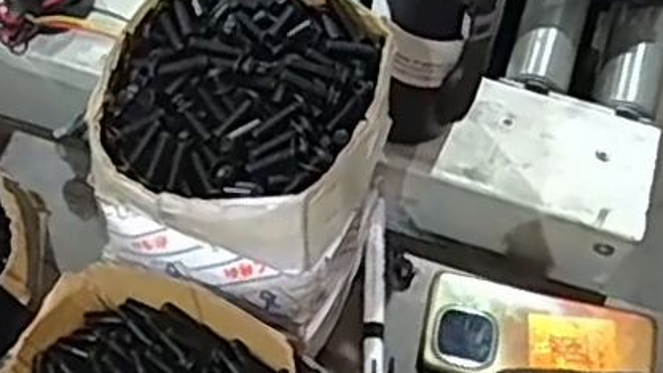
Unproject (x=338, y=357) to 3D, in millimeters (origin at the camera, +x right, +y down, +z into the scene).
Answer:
(5, 125, 703)

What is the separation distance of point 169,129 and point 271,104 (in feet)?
0.179

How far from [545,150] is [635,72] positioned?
0.115 meters

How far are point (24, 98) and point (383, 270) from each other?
0.334m

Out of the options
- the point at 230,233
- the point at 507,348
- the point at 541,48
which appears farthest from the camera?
the point at 541,48

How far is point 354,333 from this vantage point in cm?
70.4

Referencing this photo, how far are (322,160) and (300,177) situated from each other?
0.048ft

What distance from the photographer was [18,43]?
2.270 ft

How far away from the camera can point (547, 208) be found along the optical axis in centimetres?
70.4

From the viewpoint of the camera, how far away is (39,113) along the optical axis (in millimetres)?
817

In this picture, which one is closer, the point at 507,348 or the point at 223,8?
the point at 223,8

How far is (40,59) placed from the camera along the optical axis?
73.1 cm

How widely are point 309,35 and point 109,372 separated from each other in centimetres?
22.6

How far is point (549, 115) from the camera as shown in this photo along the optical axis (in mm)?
742

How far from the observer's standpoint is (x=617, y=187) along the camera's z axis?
715 mm

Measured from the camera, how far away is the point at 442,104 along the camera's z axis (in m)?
0.665

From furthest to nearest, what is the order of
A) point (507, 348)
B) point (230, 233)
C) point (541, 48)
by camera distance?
point (541, 48), point (507, 348), point (230, 233)

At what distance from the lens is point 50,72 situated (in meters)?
0.738

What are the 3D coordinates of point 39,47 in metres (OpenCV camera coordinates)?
(-0.224, -0.107, 0.732)

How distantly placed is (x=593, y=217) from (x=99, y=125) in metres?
0.377

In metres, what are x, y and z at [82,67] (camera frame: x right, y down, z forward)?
(-0.190, -0.090, 0.729)

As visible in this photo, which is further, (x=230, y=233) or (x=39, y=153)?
(x=39, y=153)
